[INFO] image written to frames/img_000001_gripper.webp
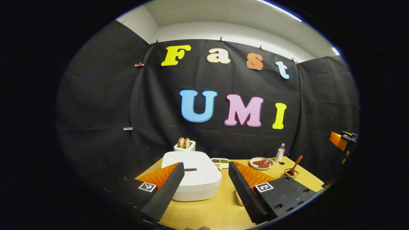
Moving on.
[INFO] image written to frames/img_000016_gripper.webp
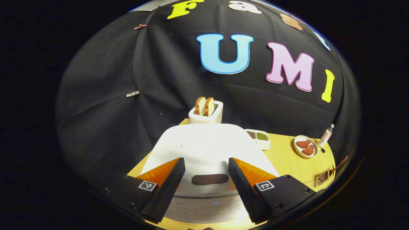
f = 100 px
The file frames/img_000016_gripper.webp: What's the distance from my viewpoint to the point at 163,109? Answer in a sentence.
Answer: I'd say 707 mm.
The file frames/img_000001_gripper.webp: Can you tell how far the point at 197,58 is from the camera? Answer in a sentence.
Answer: That's 853 mm.
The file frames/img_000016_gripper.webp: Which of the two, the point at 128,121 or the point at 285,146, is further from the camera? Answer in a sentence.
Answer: My answer is the point at 128,121.
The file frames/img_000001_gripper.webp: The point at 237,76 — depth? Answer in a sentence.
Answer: The point at 237,76 sits about 861 mm away.
